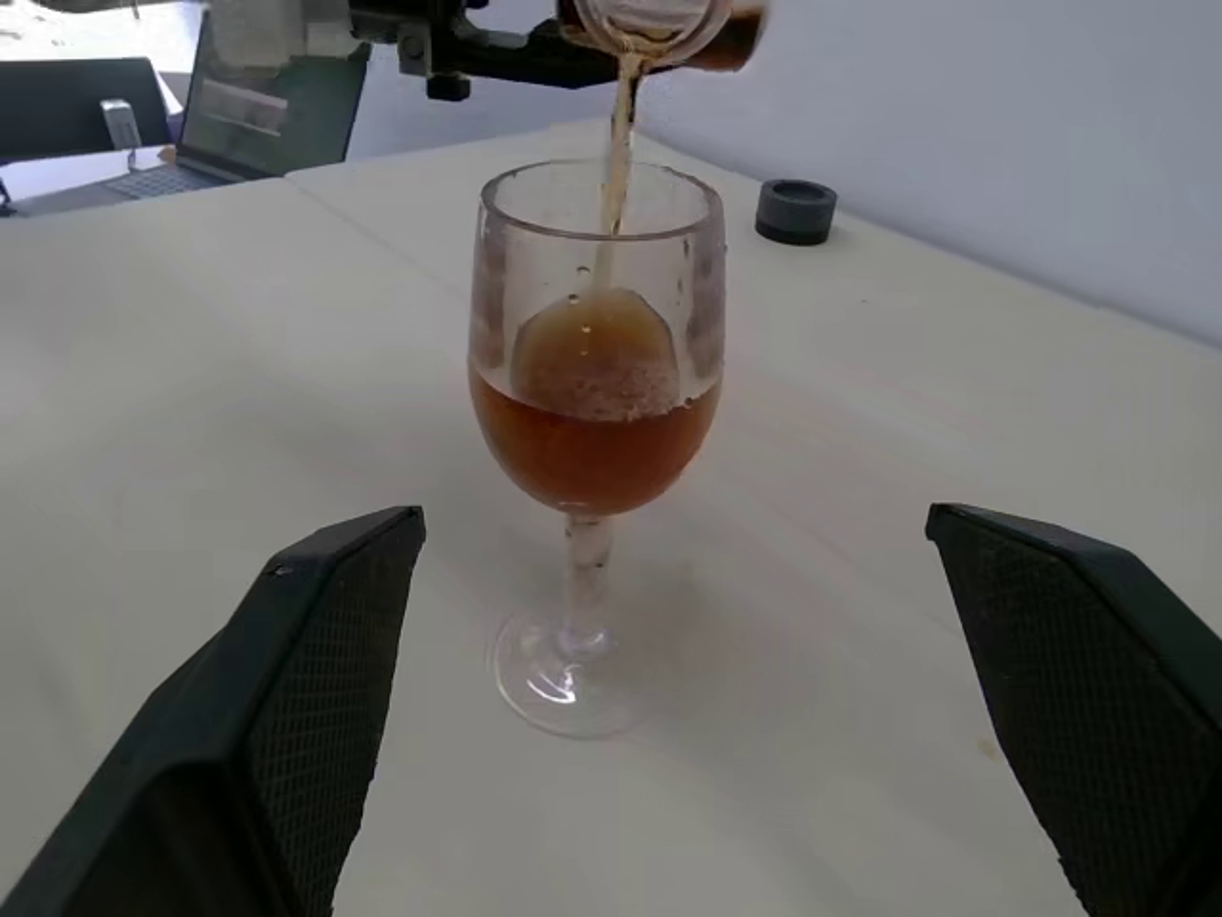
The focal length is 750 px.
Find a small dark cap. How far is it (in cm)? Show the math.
Pixel: (795, 211)
Endpoints: (758, 204), (830, 220)
Size in pixels = sqrt((830 - 758)**2 + (220 - 204)**2) = 74 px
Actual size ~ 6.3 cm
Distance = focal length * actual size / size in pixels = 750 * 6.3 / 74 = 63.9 cm
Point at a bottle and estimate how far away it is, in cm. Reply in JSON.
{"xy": [694, 33], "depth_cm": 18.9}
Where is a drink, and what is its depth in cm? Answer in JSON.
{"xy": [587, 425], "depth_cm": 18.8}
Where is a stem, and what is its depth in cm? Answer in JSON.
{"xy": [583, 640], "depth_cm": 29.3}
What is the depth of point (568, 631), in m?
0.296
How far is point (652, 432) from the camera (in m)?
0.193
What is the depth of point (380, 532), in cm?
8.7
